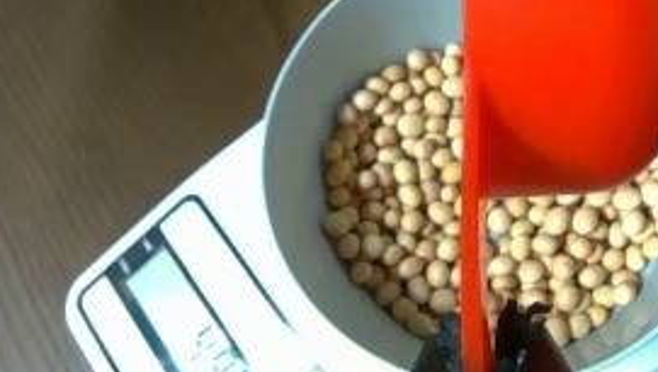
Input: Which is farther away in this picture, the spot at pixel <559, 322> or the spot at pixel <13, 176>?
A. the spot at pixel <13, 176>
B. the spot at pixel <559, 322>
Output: A
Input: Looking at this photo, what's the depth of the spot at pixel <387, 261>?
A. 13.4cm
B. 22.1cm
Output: B
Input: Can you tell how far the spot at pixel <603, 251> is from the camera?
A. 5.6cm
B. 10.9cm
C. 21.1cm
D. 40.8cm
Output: C
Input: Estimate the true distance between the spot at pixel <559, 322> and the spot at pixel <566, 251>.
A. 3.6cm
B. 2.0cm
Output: B
